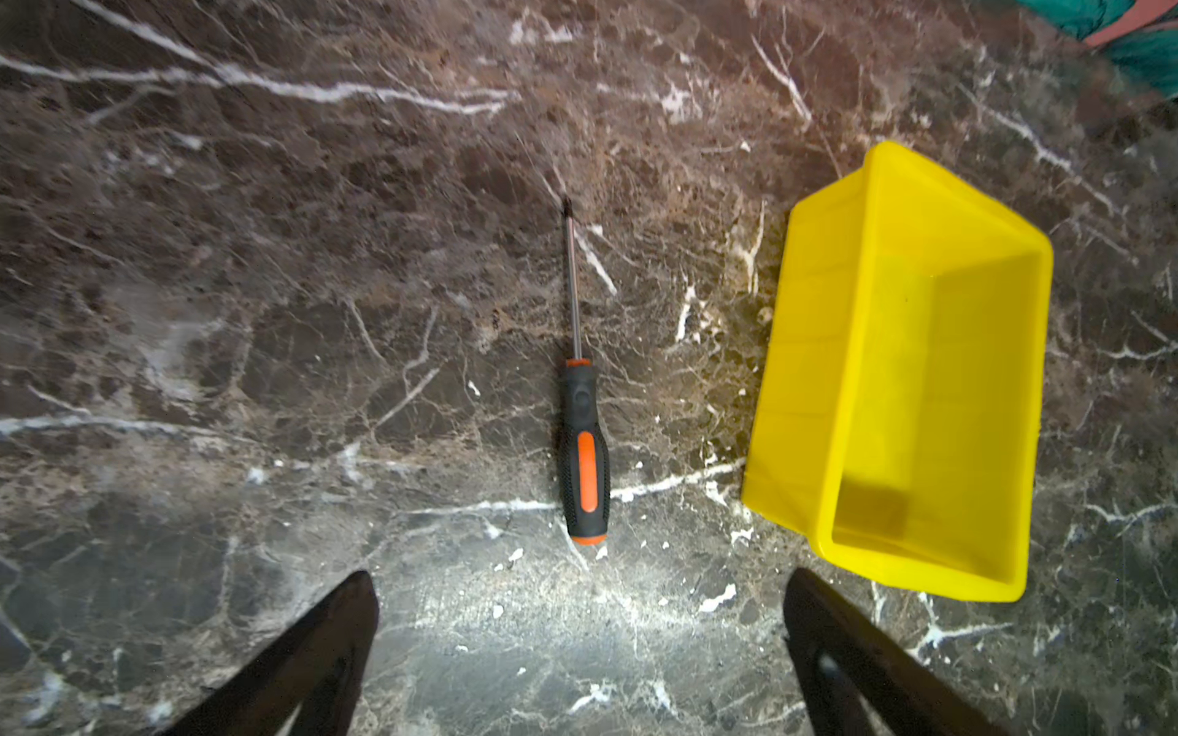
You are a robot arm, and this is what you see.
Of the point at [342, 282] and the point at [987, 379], the point at [342, 282] is lower.
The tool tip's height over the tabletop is 159 mm.
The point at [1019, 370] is 70 mm above the tabletop.
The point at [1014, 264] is 60 mm above the tabletop.
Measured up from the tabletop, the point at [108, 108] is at 0 mm.
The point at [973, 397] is 44 mm above the tabletop.
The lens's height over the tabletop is 252 mm.
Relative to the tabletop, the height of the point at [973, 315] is 38 mm.
